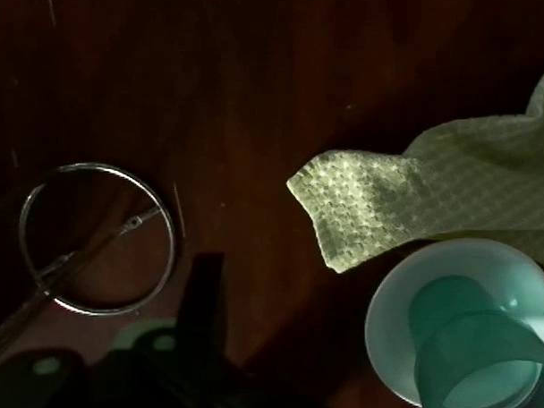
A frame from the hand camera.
What's the distance from my viewpoint to the surface at (309,317), in centimeters? A rough figure will do. Number only.
53

Determine the additional camera distance of the surface at (69,329) over the surface at (282,8). Use centimeters. A rough figure will do. Number only.
7

Let me know the depth of the surface at (427,102). Use centimeters. A rough figure will do. Number only.
49

How much distance separates the camera from the surface at (313,256), in centimeters? A rough figure will do. Number only.
52

